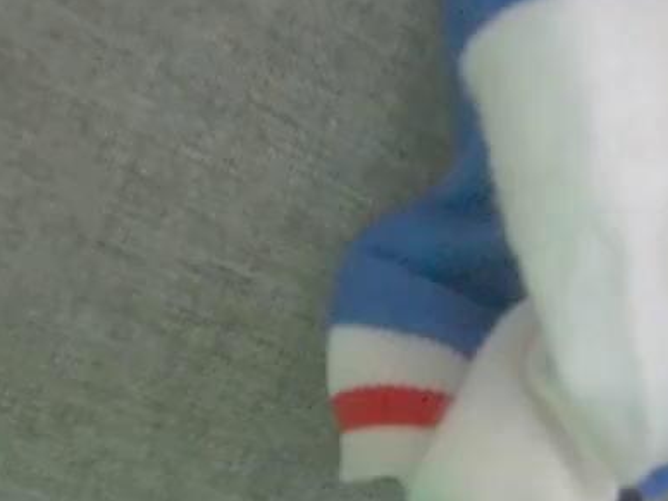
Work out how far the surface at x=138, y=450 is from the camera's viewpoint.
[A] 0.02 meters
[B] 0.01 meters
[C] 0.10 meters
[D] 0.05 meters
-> [C]
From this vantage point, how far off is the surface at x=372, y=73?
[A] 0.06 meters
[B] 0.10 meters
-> [B]
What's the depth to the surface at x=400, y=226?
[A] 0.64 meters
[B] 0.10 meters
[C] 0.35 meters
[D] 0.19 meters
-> [B]
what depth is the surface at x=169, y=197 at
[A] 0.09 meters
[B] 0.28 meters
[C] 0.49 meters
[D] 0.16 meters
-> [A]
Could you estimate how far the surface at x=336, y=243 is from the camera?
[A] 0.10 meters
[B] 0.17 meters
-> [A]
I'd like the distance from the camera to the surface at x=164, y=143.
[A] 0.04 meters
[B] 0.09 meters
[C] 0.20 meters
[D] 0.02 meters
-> [B]
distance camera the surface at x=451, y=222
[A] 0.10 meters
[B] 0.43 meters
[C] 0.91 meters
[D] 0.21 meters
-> [A]
